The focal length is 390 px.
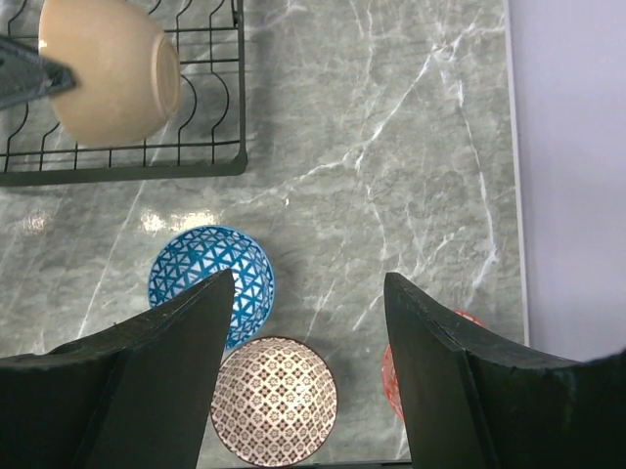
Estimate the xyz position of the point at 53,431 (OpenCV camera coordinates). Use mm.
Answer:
(-39, 29, 56)

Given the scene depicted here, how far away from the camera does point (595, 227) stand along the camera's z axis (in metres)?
0.352

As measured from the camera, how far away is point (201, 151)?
1.393 ft

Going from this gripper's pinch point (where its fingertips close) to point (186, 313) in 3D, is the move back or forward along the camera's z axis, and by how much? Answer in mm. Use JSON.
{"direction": "back", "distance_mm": 49}

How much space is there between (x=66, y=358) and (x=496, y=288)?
0.435m

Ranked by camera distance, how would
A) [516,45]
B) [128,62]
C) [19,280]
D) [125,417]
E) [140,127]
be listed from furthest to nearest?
[516,45] > [19,280] > [140,127] > [128,62] > [125,417]

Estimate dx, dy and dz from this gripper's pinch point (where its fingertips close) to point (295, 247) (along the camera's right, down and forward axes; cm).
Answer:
(-2.1, -0.2, 27.1)

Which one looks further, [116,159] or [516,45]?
[516,45]

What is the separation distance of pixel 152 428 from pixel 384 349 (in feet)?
1.188

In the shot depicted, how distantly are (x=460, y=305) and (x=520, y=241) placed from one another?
0.101 meters

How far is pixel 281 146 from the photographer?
42.9 centimetres

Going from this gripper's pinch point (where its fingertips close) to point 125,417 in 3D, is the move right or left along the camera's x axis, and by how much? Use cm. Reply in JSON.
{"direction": "left", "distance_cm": 3.0}

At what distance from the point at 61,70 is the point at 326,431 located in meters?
0.347

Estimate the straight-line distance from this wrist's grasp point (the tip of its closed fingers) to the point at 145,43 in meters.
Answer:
0.219

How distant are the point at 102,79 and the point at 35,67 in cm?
3.5

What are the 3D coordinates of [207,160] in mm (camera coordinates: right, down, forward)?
(-124, -79, 425)

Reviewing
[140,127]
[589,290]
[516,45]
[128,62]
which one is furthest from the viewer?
[516,45]

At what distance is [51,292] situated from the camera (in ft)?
1.333

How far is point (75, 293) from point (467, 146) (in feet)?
1.510

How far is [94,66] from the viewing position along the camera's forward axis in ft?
0.805

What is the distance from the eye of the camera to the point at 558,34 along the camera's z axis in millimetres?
390

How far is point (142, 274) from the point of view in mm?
412

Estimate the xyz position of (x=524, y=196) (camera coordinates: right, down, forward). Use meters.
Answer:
(0.234, -0.041, 0.438)

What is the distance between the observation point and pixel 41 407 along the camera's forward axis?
5.2 centimetres

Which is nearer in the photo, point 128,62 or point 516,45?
point 128,62

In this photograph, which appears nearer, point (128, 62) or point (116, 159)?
point (128, 62)

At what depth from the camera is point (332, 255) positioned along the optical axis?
0.422 metres
